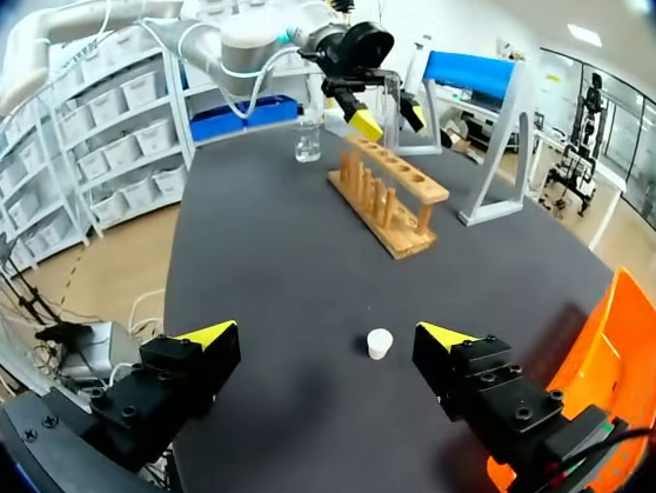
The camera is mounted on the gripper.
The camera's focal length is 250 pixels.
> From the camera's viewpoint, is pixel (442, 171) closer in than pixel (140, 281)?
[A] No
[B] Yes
B
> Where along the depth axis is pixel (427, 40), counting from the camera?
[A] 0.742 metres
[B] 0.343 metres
B
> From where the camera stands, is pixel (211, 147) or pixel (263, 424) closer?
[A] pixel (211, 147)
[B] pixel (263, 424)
B
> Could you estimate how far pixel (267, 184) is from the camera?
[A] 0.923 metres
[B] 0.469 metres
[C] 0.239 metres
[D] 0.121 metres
B
